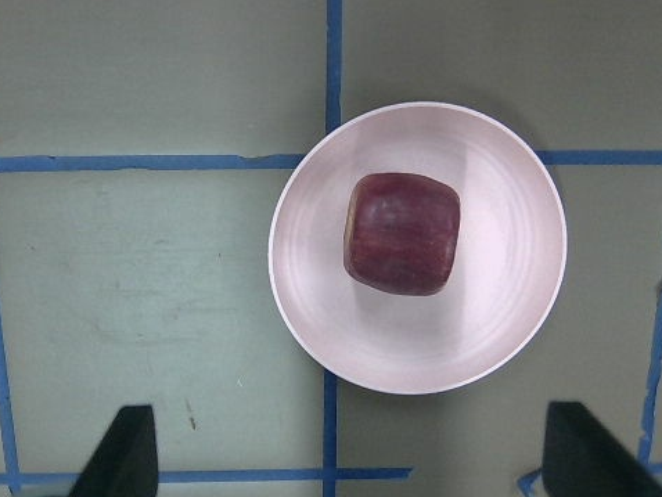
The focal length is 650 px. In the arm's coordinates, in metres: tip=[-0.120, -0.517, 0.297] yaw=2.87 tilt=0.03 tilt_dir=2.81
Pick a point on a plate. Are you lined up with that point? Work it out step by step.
Plate: pixel (394, 344)
Spot straight below the gripper: (314, 232)
Gap right in the picture ≈ 0.054 m
Gap up in the picture ≈ -0.081 m
Picture right, in the arm's axes = (cos(yaw), sin(yaw)) = (cos(2.87), sin(2.87)) = (-0.963, 0.268)
Picture up, in the arm's axes = (-sin(yaw), cos(yaw)) = (-0.268, -0.963)
Move = gap right × picture right + gap up × picture up = 0.054 × (-0.963, 0.268) + (-0.081) × (-0.268, -0.963) = (-0.030, 0.092) m
Target = tip + move = (-0.120, -0.517) + (-0.030, 0.092) = (-0.150, -0.425) m
Length of the move = √((-0.030)² + 0.092²) = 0.097 m
Lined up (within 0.02 m)? 0.097 ≥ 0.02, so no
